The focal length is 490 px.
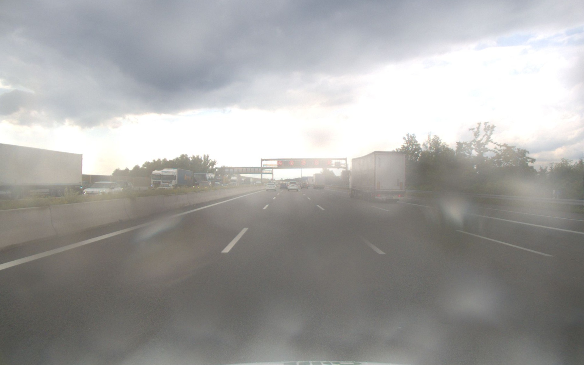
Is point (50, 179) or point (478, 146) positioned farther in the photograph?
point (478, 146)

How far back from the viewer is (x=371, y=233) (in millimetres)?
15365

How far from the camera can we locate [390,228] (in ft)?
56.3

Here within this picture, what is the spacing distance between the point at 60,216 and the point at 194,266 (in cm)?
657

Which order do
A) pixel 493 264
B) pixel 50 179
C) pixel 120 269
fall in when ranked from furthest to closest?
pixel 50 179, pixel 493 264, pixel 120 269

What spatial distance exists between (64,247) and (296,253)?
5379 mm

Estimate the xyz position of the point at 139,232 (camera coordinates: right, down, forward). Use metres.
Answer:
(-4.81, 1.55, 15.00)

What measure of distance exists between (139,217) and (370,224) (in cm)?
944

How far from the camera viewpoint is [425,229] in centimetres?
1713

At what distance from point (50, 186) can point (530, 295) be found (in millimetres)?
41664

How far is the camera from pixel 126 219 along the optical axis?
1859 cm

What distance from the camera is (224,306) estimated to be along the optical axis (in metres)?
6.12

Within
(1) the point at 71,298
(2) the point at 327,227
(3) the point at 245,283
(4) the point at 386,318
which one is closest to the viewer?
(4) the point at 386,318

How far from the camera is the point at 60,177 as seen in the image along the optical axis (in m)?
42.9

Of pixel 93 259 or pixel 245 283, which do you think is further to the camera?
pixel 93 259

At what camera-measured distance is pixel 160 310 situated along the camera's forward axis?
5884 millimetres

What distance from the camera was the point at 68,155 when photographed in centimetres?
4440

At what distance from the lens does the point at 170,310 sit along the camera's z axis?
594 cm

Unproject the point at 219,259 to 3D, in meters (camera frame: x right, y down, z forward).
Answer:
(-1.57, 1.56, 9.98)

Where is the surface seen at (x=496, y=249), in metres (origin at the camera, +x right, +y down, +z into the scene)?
(4.79, 1.61, 11.75)

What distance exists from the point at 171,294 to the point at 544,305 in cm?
493

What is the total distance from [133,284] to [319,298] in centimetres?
287

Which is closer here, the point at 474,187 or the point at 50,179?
the point at 50,179
